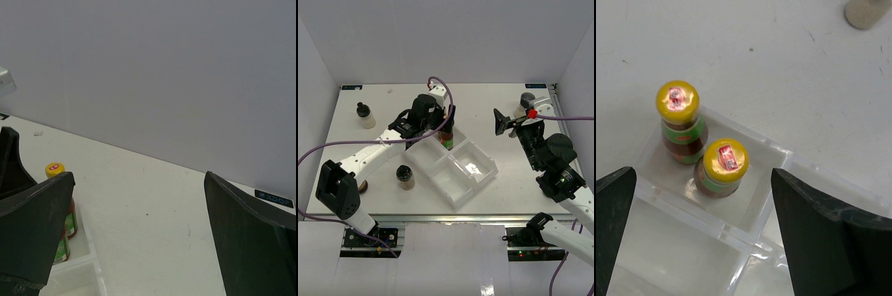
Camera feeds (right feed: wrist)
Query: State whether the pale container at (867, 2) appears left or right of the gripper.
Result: Going by the photo, right.
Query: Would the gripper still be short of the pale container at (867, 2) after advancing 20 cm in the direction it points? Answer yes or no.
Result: yes
